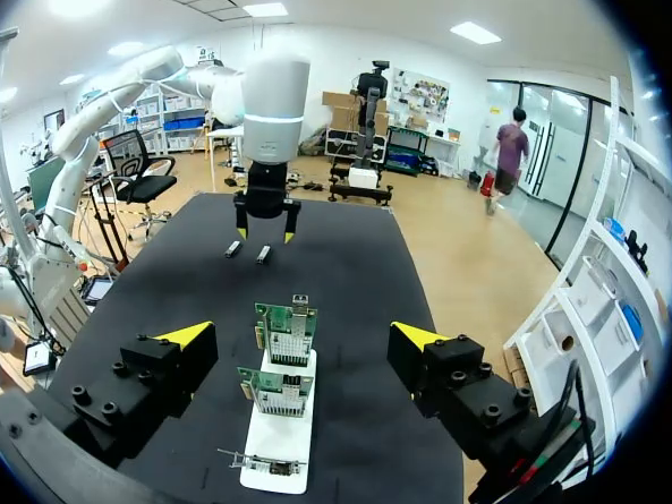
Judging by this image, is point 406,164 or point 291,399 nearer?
point 291,399

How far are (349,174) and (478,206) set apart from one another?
6.761 ft

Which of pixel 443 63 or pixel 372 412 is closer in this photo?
pixel 372 412

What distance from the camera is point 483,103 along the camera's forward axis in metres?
3.10

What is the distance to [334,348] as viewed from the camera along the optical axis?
362 mm

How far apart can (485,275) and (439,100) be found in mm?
3063

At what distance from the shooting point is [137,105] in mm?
2785

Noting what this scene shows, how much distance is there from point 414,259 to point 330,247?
54.88 inches

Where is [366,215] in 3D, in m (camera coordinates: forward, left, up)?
(0.726, -0.095, 0.111)

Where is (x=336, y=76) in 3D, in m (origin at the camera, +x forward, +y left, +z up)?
(2.865, -0.071, 2.605)

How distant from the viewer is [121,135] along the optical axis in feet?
3.86

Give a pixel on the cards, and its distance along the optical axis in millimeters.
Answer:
(287, 331), 249 millimeters

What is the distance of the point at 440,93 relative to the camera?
10.025 ft

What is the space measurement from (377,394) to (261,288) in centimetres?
28.6

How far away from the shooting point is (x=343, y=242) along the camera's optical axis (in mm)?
599

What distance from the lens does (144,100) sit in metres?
2.76

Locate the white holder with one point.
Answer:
[275, 433]

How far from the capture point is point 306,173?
2863 millimetres

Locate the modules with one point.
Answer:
(263, 254)

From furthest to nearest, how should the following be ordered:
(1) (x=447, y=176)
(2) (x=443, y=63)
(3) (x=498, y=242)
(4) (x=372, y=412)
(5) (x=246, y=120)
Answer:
(1) (x=447, y=176)
(2) (x=443, y=63)
(3) (x=498, y=242)
(5) (x=246, y=120)
(4) (x=372, y=412)
